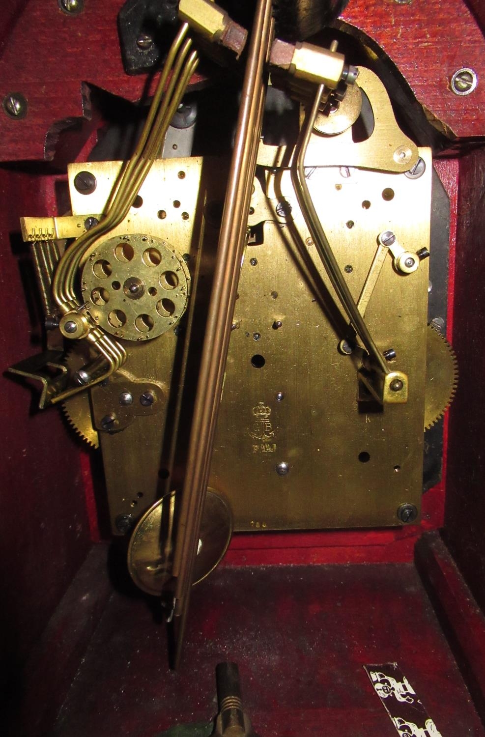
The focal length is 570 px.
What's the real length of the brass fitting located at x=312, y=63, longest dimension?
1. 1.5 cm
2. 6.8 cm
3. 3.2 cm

3

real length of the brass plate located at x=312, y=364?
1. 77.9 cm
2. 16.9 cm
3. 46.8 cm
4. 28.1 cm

2

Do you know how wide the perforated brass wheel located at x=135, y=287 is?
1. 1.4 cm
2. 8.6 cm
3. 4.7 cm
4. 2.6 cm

3

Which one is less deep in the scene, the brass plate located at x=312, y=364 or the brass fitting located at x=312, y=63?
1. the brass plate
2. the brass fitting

2

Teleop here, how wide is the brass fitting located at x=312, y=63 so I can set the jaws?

1.3 cm

